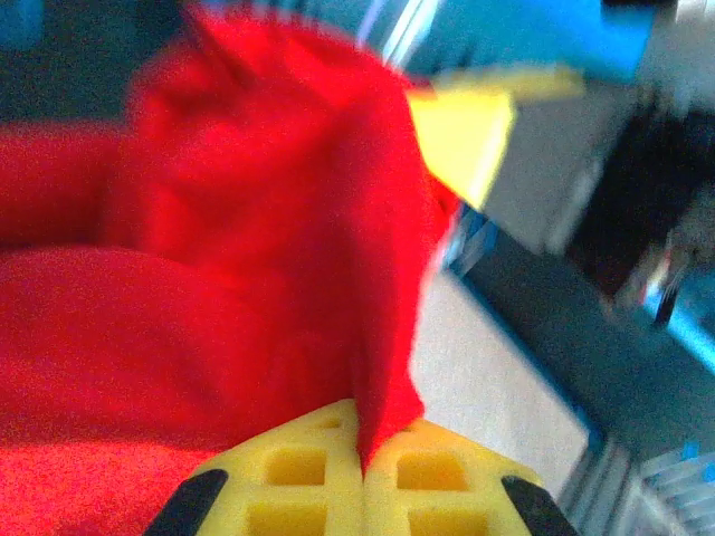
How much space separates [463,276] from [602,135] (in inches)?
26.85

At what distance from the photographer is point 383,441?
0.072 meters

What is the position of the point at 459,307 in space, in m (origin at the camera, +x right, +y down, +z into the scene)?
(0.173, 0.068, 0.738)

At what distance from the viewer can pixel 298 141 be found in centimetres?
13.8

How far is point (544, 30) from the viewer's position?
629 mm

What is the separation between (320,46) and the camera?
0.140m

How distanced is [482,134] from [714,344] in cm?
63.1

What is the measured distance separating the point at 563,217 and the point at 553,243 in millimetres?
11

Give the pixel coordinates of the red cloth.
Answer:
(223, 279)

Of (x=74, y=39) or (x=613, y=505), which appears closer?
(x=74, y=39)

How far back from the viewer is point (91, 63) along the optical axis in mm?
501

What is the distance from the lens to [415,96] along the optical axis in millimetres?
146

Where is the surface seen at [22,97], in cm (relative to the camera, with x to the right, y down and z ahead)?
(-37.6, -19.1, 48.3)

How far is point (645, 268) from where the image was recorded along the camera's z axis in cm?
14.2

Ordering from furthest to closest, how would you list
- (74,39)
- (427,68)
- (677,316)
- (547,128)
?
(427,68) → (677,316) → (74,39) → (547,128)

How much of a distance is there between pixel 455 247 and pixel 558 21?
35.7 cm

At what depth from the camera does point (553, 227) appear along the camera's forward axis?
0.155 m

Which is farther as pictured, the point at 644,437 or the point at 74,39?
the point at 644,437
